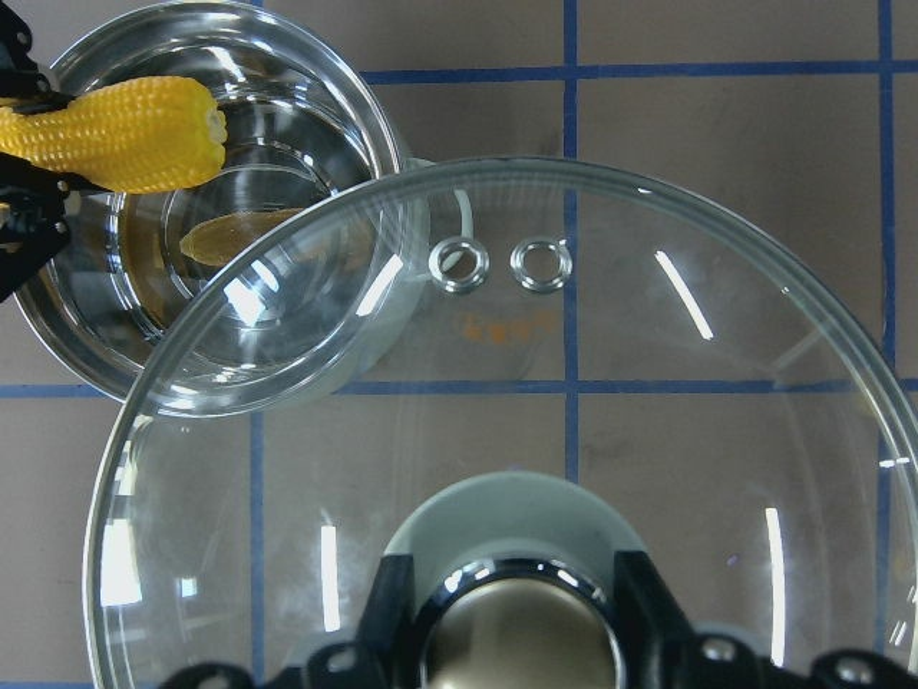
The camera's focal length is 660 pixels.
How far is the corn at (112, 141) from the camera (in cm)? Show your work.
Physical size ≈ 5.0 cm
Opposite edges: (107, 87), (118, 190)
Size in pixels = √((118 − 107)² + (190 − 87)²) = 104 px
Depth = focal length × physical size ÷ size in pixels = 660 × 5.0 ÷ 104 = 31.7 cm
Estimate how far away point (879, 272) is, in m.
0.490
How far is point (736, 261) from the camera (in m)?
0.204
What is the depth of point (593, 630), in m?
0.127
